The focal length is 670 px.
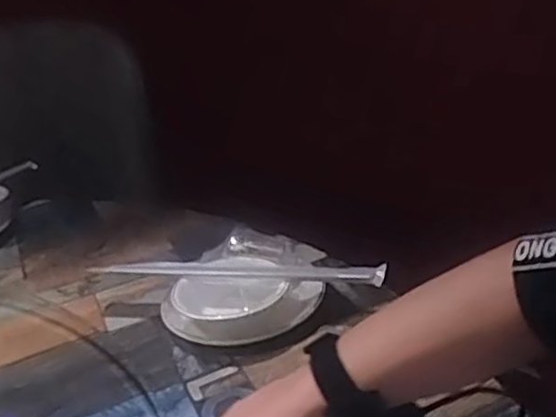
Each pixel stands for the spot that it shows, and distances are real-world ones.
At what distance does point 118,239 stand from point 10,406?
1.025ft

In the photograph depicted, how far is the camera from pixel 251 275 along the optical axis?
0.686 metres

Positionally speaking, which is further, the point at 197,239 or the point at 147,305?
the point at 197,239

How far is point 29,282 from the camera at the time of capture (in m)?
0.836

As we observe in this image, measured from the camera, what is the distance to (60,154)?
3.717ft

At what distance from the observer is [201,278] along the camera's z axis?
694 mm

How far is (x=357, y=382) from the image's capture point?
0.412 metres

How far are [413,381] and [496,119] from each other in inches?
8.81

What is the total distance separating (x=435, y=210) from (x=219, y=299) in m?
0.235

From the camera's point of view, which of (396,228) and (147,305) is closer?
(396,228)

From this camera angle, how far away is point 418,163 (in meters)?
0.594

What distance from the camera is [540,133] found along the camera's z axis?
523 millimetres

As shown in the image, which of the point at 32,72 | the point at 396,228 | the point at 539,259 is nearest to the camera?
the point at 539,259

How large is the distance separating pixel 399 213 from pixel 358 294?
0.101 metres

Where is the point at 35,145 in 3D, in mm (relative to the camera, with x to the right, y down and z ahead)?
(-389, -104, 1132)

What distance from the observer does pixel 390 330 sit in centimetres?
41.7

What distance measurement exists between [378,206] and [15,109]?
0.690 meters

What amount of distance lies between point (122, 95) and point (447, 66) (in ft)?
2.325

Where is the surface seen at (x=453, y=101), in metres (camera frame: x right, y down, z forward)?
(0.136, -0.083, 0.503)

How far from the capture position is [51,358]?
68.6 centimetres

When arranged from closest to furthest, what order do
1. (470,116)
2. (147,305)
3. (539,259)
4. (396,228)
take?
(539,259) < (470,116) < (396,228) < (147,305)

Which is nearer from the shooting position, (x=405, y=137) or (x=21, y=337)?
(x=405, y=137)

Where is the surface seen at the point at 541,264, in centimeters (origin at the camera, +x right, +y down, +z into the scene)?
(15.3, 3.3, 37.5)
